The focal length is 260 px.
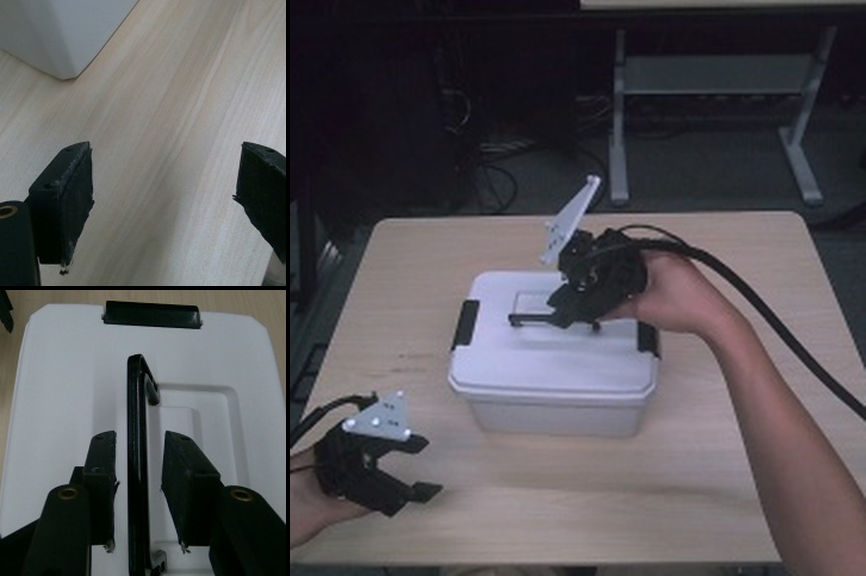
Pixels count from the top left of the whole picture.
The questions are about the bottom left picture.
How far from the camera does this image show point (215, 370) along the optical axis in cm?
18.0

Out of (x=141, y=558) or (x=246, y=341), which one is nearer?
(x=141, y=558)

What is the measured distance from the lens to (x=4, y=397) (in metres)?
0.296

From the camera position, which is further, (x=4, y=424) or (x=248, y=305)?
(x=248, y=305)

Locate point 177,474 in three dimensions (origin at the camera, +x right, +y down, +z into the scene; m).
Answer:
(0.011, 0.014, 0.087)

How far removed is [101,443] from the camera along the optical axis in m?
0.089

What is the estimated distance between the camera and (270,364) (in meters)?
0.188

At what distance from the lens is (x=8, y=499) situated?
13.1 cm

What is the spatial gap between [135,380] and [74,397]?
57 millimetres

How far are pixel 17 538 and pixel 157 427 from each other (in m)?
0.115

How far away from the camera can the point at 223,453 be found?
0.169m

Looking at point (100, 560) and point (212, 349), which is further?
point (212, 349)

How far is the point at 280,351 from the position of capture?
1.269 ft

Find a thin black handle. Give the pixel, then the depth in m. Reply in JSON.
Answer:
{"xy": [136, 469], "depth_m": 0.098}

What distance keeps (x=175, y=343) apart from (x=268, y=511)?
14.0cm

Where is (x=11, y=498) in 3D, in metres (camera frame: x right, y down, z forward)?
(-0.070, 0.034, 0.130)

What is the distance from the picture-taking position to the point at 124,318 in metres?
0.178
